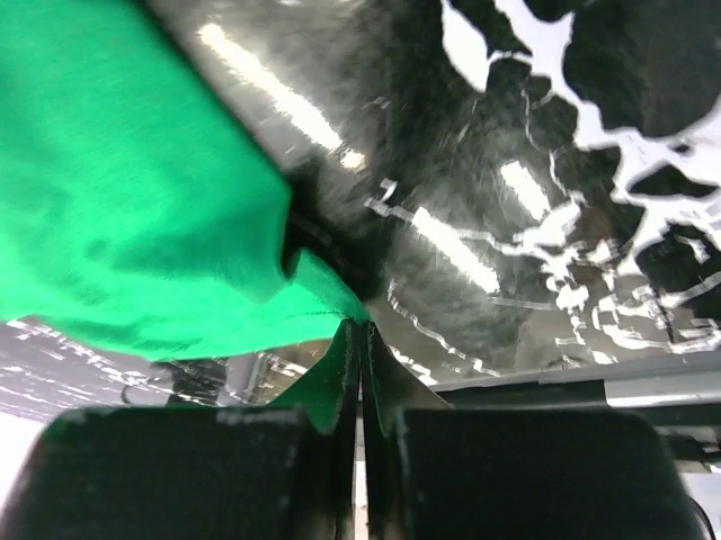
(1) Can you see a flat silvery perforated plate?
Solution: no
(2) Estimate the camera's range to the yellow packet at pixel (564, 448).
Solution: not in frame
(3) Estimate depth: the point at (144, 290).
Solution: 6.5 inches
